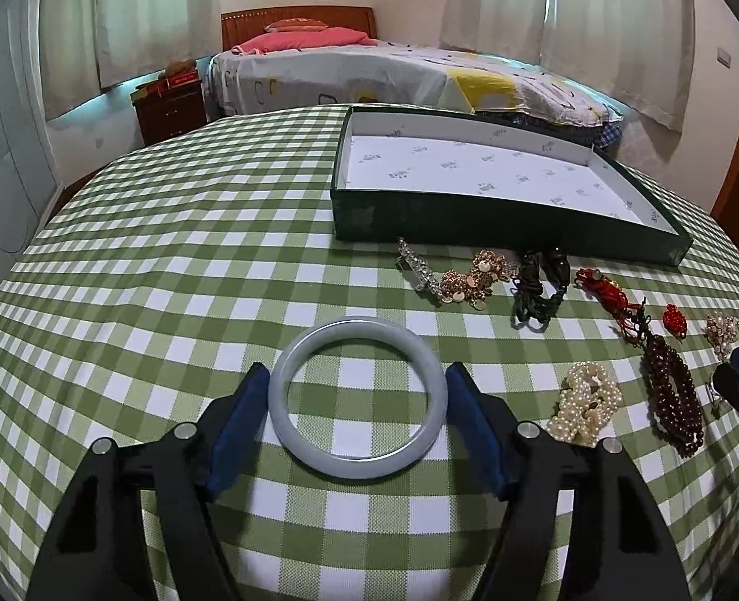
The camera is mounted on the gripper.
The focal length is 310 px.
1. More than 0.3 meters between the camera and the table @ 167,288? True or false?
False
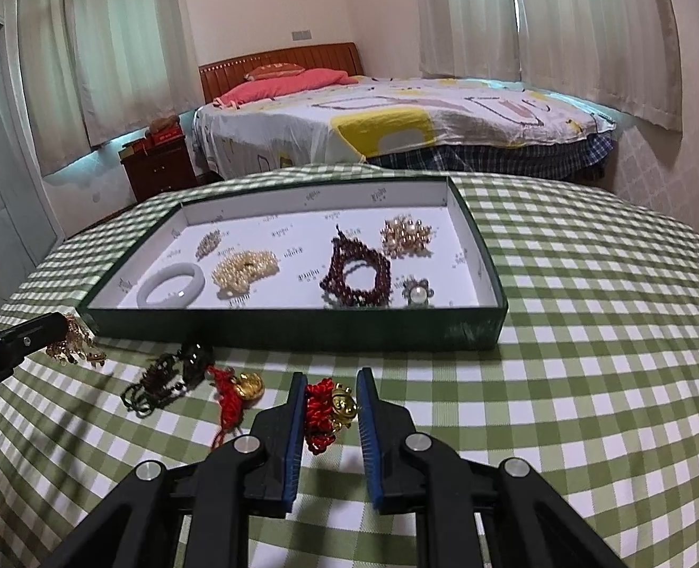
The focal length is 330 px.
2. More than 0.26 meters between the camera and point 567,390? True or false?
False
